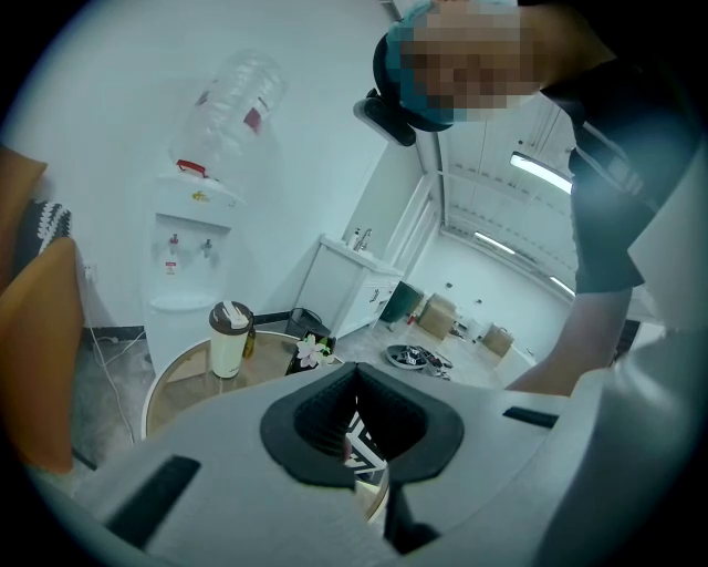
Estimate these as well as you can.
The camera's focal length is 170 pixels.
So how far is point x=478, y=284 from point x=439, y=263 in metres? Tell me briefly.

roughly 1.37 m

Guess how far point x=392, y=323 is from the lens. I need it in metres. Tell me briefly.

Depth: 2.57 m.

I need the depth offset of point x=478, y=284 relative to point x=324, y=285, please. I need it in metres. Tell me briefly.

Looks like 3.11 m.

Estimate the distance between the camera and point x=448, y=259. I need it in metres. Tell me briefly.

Approximately 4.74 m.

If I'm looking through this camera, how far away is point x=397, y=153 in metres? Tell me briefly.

Close to 1.69 m.

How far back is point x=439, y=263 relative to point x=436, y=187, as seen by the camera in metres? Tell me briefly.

Roughly 1.80 m.

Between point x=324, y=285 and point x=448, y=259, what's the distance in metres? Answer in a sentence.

The distance is about 4.77 m.

